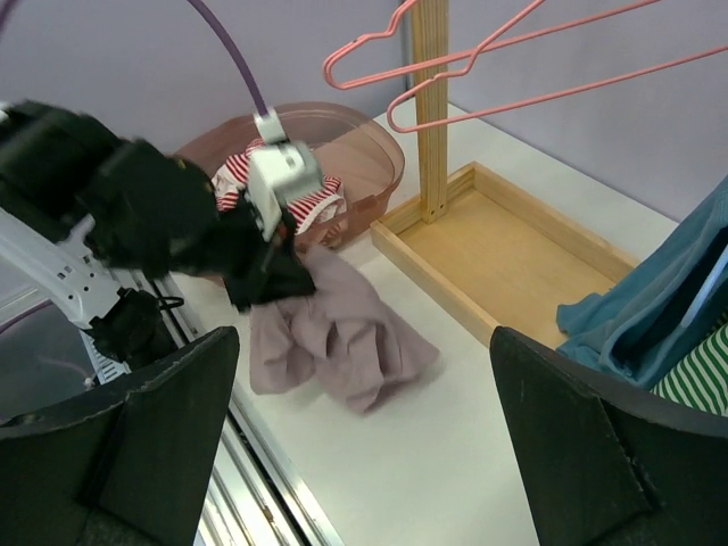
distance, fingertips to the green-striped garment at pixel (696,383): 11.3 inches
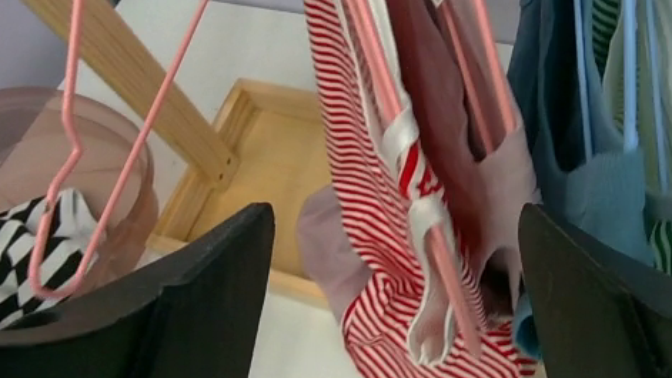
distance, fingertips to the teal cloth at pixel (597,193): 3.1 inches
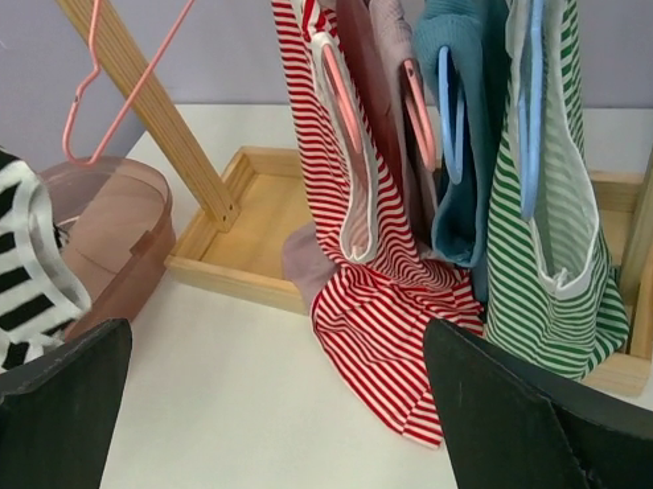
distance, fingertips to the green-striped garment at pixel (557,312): 8.5 inches
